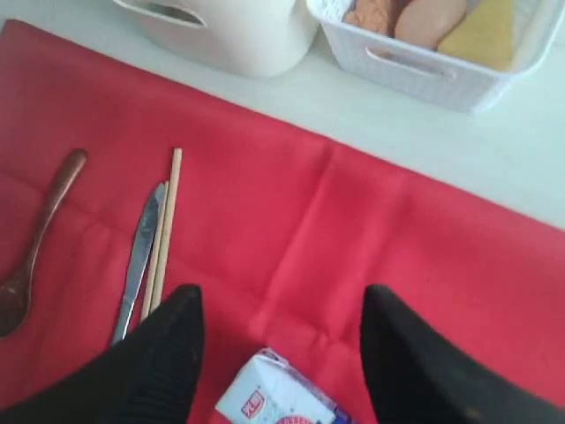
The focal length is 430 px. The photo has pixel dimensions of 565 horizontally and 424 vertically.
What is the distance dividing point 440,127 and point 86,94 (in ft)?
1.040

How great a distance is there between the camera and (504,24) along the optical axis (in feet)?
0.982

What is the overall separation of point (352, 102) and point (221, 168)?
121 mm

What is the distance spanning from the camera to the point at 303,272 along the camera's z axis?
0.333 meters

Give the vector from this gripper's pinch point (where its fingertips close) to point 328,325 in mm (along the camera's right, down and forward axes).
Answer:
(34, 62, 202)

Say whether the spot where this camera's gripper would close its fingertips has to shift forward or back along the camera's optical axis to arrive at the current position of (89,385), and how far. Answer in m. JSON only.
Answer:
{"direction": "back", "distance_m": 0.050}

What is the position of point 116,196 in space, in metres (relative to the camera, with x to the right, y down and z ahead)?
(-0.145, 0.001, 0.386)

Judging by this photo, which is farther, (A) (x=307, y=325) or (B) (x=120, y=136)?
(B) (x=120, y=136)

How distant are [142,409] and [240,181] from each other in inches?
11.53

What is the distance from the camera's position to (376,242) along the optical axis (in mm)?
325

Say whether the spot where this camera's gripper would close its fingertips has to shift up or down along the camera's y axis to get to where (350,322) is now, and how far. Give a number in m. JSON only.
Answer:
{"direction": "down", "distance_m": 0.059}

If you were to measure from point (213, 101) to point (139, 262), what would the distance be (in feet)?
0.498

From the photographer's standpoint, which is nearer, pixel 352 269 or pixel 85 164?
pixel 352 269

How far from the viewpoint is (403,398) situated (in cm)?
8.7

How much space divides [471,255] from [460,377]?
10.05 inches

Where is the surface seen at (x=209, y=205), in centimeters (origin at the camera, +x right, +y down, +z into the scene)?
(-5.9, 0.8, 36.3)

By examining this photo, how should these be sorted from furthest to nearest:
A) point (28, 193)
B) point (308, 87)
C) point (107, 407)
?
point (28, 193) → point (308, 87) → point (107, 407)

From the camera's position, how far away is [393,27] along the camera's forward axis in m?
0.335

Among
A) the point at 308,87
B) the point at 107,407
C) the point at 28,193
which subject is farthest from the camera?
the point at 28,193

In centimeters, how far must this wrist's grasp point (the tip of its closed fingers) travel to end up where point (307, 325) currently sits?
21.6

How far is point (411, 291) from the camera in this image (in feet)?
1.028

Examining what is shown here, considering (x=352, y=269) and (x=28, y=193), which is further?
(x=28, y=193)

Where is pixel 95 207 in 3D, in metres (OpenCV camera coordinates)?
(-0.164, 0.011, 0.389)

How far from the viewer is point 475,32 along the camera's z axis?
1.000 ft

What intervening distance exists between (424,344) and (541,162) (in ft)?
0.929

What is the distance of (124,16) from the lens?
0.423m

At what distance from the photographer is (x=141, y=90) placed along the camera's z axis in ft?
1.308
